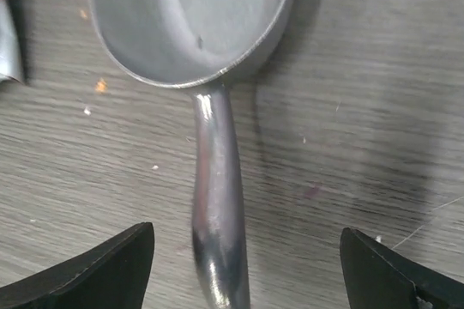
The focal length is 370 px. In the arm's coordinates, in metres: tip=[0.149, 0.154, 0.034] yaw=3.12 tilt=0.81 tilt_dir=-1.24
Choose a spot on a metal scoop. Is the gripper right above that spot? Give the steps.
Metal scoop: pixel (189, 38)
Where the gripper would land: (243, 236)
Gap right in the picture ~ -0.034 m
Gap up in the picture ~ 0.084 m
Picture right, in the arm's axes = (cos(yaw), sin(yaw)) = (cos(3.12), sin(3.12)) = (-1.000, 0.022)
Picture up, in the arm's axes = (-sin(yaw), cos(yaw)) = (-0.022, -1.000)
Move = gap right * picture right + gap up * picture up = -0.034 * (-1.000, 0.022) + 0.084 * (-0.022, -1.000) = (0.032, -0.085) m
Goal = tip + move = (0.149, 0.154) + (0.032, -0.085) = (0.181, 0.069) m
Distance to move = sqrt(0.032**2 + (-0.085)**2) = 0.091 m
Lined up (within 0.02 m)? 0.091 >= 0.02, so no
